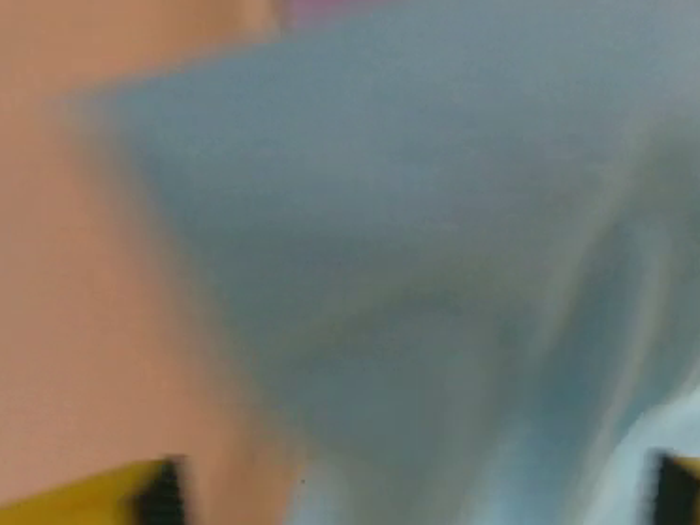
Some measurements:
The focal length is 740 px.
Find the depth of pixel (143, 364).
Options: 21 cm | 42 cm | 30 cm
30 cm
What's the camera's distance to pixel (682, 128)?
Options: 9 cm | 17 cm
17 cm
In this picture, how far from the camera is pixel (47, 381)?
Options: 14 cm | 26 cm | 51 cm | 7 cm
26 cm
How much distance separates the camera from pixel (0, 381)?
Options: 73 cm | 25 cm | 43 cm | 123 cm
25 cm
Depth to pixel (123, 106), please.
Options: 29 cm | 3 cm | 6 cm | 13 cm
29 cm
